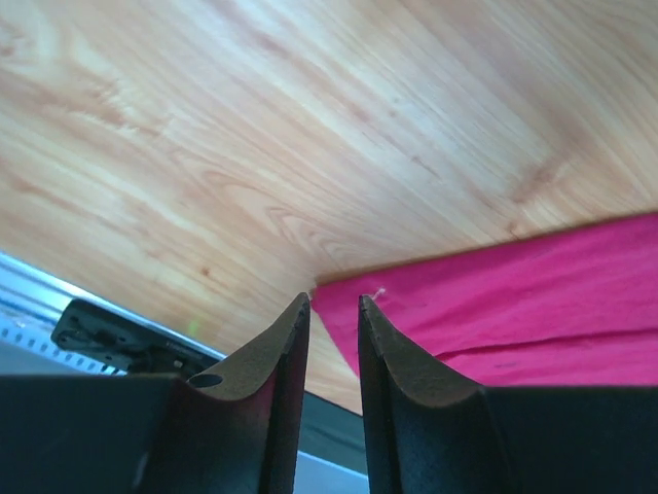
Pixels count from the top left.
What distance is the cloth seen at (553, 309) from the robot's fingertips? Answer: 20.8cm
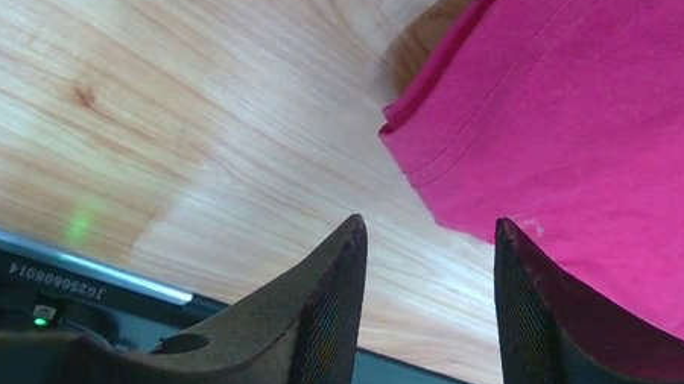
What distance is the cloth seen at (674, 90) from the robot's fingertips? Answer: 7.5cm
